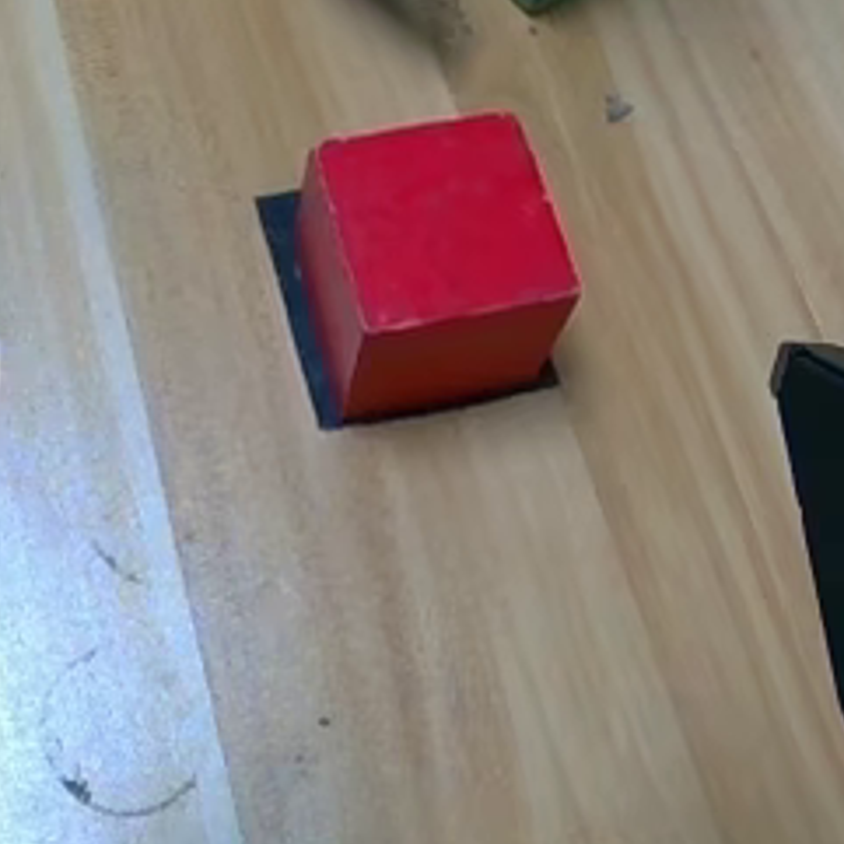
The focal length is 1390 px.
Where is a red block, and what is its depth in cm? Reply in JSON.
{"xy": [439, 267], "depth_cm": 24.0}
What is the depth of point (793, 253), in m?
0.29
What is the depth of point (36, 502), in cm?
25.5
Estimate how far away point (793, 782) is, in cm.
23.7
